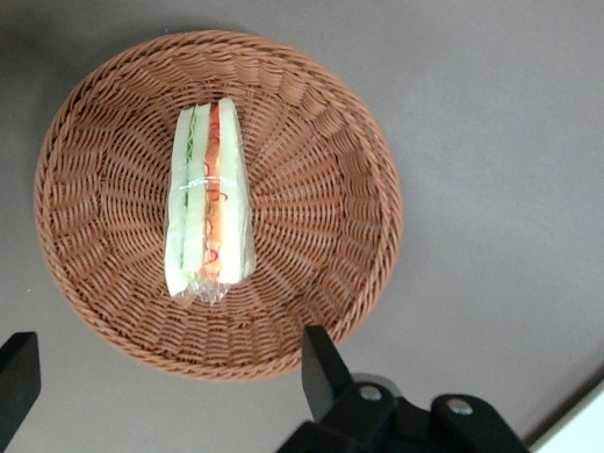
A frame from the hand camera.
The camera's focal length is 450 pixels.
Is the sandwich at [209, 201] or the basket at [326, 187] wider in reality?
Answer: The basket
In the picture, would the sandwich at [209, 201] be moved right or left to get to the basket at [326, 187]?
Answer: Right
